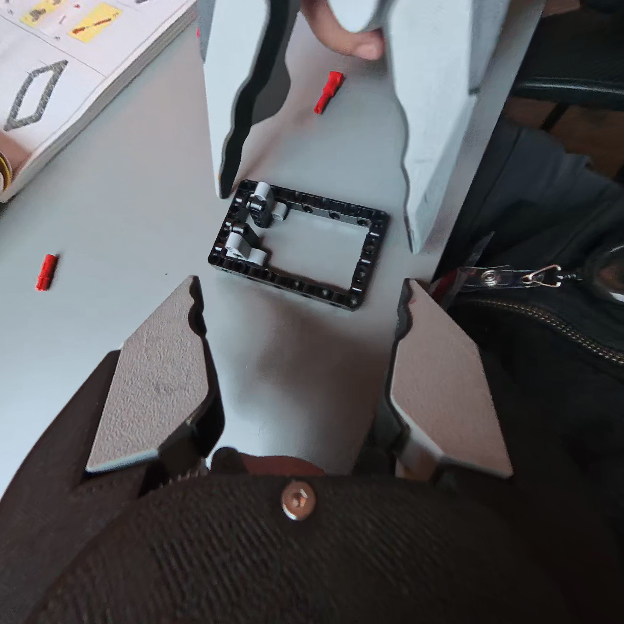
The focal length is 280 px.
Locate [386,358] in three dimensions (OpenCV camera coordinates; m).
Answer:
(0.037, 0.022, 0.145)

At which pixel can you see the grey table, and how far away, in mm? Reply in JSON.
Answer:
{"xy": [117, 219], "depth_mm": 179}

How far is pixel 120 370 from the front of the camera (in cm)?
7.8

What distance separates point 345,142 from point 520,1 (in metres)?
0.153

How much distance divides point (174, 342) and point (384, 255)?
115mm

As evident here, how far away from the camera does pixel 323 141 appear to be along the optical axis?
0.580ft

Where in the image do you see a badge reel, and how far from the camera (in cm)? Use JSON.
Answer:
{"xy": [616, 274], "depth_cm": 12.9}

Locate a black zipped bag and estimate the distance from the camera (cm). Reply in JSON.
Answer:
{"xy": [550, 348], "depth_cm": 13.6}

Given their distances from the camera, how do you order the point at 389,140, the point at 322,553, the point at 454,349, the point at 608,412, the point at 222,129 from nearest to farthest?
the point at 322,553, the point at 454,349, the point at 608,412, the point at 222,129, the point at 389,140

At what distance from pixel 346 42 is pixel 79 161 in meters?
0.194

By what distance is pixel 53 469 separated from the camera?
5.7 centimetres

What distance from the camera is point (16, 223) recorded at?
18.5cm

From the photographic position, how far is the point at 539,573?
0.047m

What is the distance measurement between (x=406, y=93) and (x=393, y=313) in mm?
94

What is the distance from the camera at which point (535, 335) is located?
0.140 m

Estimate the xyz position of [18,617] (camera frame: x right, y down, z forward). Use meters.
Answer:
(-0.042, 0.044, 0.041)

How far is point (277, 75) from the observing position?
148mm

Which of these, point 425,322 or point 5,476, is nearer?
point 425,322

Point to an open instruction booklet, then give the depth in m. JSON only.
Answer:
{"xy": [55, 54], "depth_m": 0.213}

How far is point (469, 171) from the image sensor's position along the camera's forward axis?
0.532 feet
